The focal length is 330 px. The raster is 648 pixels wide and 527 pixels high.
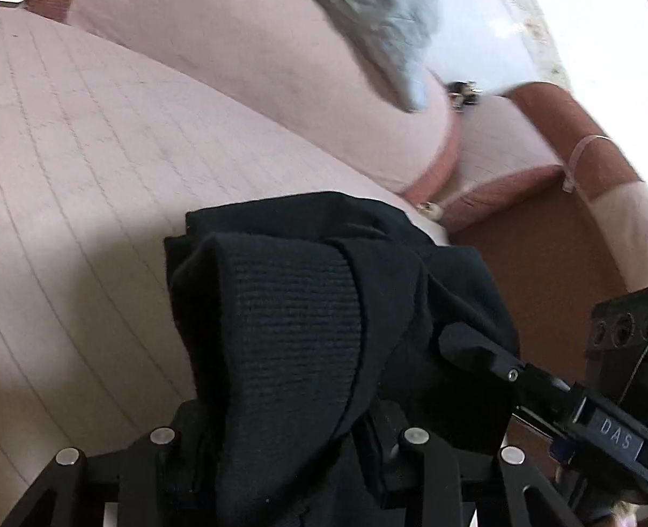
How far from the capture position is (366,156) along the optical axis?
0.520 metres

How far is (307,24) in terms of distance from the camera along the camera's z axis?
0.344 m

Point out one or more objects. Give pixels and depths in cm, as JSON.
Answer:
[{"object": "brown armrest", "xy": [561, 182], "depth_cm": 60.6}, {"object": "folded black pants", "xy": [294, 332], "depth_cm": 7.8}]

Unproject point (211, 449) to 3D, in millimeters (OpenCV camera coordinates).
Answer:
(-29, 50, 75)

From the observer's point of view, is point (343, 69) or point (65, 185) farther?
point (343, 69)

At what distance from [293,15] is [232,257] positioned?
0.406 metres

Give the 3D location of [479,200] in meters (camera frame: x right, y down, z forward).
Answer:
(0.350, -0.143, 0.673)

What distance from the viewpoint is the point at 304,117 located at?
1.442ft

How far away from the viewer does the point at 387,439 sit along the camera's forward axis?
0.267 ft

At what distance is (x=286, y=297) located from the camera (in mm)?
77

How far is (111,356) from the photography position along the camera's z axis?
139 mm

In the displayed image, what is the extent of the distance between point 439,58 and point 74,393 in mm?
877

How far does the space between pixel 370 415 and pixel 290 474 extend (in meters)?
0.030

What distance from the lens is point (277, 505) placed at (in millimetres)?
76

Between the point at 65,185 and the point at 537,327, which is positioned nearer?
the point at 65,185

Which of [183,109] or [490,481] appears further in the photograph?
[183,109]

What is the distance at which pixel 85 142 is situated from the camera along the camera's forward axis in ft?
0.594

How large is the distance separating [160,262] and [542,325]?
0.672m
